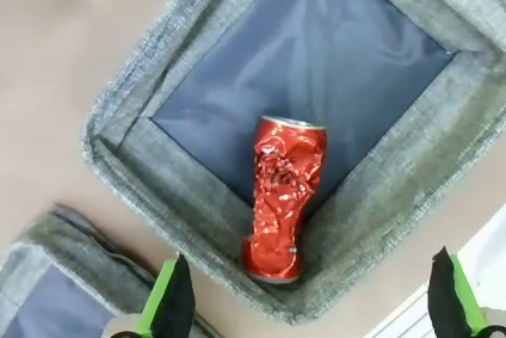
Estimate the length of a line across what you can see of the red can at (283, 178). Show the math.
Actual span ≈ 12.1 cm
Opposite edges: (262, 279), (296, 121)
Span in pixels = √((296 - 262)² + (279 - 121)²) = 162 px
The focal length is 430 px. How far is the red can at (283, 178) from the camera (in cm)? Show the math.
Depth = focal length · actual span / span in pixels = 430 · 12.1 / 162 = 32.1 cm
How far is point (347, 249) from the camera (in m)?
0.341
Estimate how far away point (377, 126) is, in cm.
35.6
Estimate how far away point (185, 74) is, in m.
0.336
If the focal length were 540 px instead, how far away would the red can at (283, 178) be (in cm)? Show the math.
Depth = focal length · actual span / span in pixels = 540 · 12.1 / 162 = 40.3 cm
